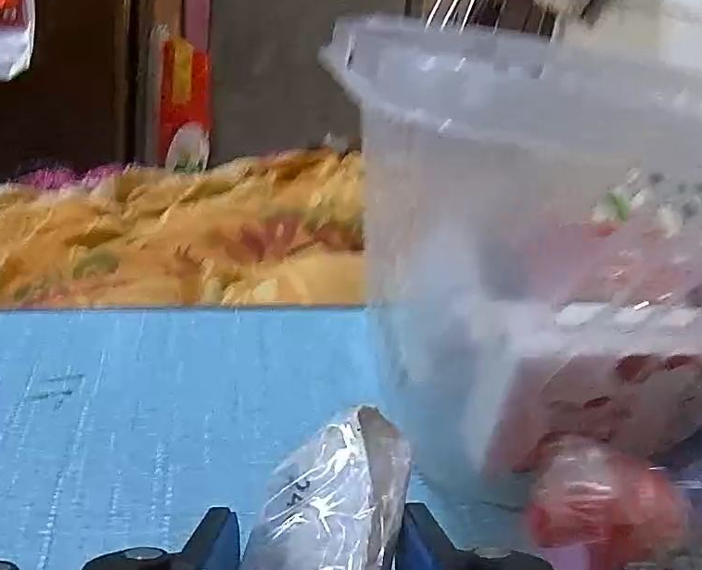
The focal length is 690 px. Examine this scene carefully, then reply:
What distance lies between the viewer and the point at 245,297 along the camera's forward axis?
824 mm

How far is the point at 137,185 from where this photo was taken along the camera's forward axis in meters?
1.165

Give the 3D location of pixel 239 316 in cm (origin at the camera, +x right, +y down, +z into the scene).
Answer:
(-4.8, 1.3, 29.5)

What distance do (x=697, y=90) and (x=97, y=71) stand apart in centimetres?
210.6

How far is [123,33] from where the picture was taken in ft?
6.941

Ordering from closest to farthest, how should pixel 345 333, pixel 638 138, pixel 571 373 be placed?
pixel 638 138, pixel 571 373, pixel 345 333

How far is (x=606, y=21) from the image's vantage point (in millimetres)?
1292

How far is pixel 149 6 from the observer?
2247 mm

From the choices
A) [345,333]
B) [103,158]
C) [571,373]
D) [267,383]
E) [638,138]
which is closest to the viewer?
[638,138]

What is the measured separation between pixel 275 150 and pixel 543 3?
4.701 ft

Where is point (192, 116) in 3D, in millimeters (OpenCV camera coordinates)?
(-556, -610, 2381)

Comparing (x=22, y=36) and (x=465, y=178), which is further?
(x=22, y=36)

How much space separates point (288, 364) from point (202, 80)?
228.3 cm

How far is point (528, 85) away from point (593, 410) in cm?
9.5

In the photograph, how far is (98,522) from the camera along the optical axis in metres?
0.178

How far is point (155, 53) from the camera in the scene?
2256mm

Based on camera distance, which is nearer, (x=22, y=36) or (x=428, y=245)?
(x=428, y=245)

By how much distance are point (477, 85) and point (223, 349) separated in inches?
6.35

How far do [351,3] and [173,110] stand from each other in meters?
0.776

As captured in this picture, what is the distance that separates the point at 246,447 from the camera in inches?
8.54

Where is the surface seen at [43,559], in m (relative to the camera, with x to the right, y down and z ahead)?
(-0.083, 0.072, 0.163)

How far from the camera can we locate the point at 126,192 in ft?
3.763
